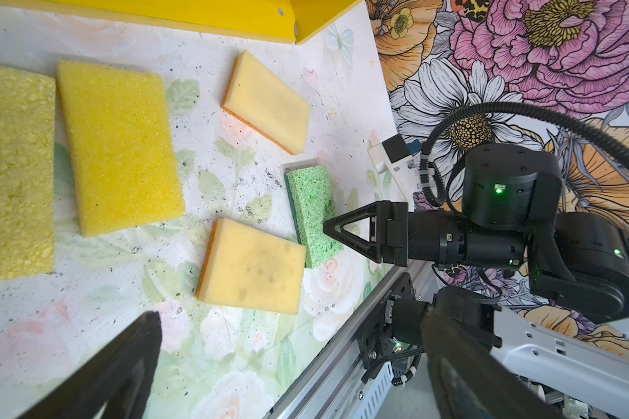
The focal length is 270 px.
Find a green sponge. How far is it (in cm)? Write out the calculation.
Location: (309, 187)
Edge pixels: (305, 168), (324, 261)
Size in pixels = √((324 - 305)² + (261 - 168)²) = 95 px
Real size ≈ 11.9 cm
Distance from the camera = focal length · real size / size in pixels = 270 · 11.9 / 95 = 33.8 cm
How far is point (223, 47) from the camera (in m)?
0.309
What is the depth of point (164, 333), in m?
0.219
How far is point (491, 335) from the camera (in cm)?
34.0
